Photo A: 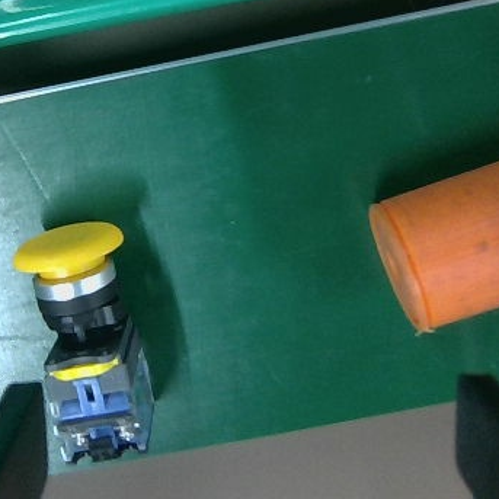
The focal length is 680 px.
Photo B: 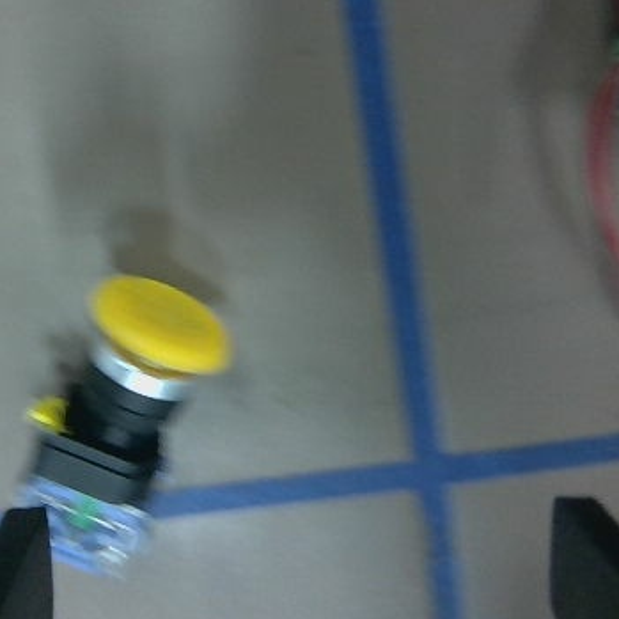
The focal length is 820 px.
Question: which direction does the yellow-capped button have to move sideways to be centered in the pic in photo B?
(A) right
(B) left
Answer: A

